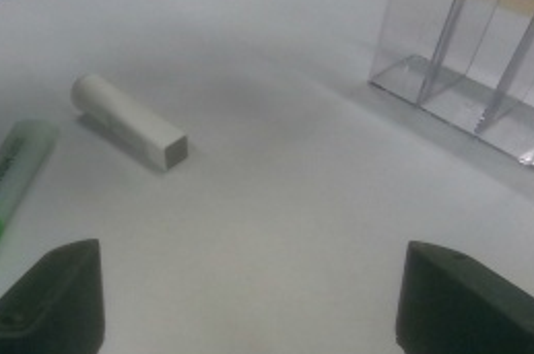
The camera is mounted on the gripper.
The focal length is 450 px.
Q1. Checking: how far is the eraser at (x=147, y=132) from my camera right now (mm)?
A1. ~258 mm

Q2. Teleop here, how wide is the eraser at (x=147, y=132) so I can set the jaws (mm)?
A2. ~22 mm

